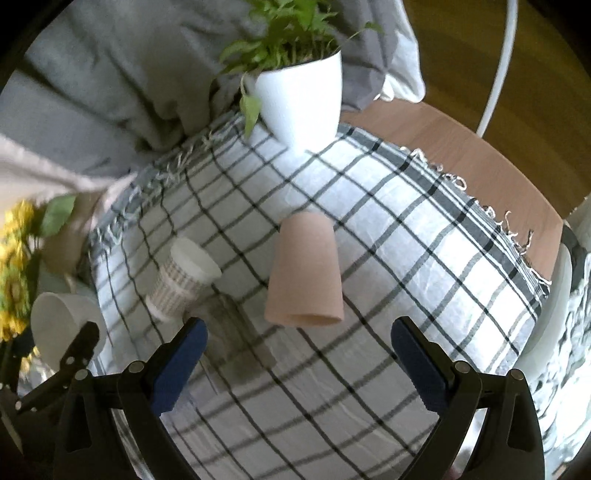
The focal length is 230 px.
> Camera distance of the spot at pixel (357,192) in cm? Roughly is fine.
It's 29 cm away.
> How far off is the spot at pixel (133,179) from whoever took this picture in cm? Roughly is fine.
I'd estimate 34 cm.
> What's the distance to the spot at pixel (420,275) from the camera position in cm? Roughly is fine.
The camera is 24 cm from the spot at pixel (420,275).
> distance the spot at pixel (328,408) and the spot at pixel (337,363)
Answer in cm. Roughly is fine.
Somewhere around 5 cm.
> Need depth of the spot at pixel (130,154) from the camera. Answer in cm. Roughly is fine.
The spot at pixel (130,154) sits about 30 cm away.
> Depth reading at the spot at pixel (313,280) in cm? Roughly is fine.
About 19 cm from the camera.
> If I'm looking through this camera, how far away is the spot at pixel (337,363) in cm? Roughly is fine.
It's 22 cm away.
> Give me the range from the camera to the spot at pixel (328,408). Answer in cm. Roughly is fine.
Maybe 20 cm.
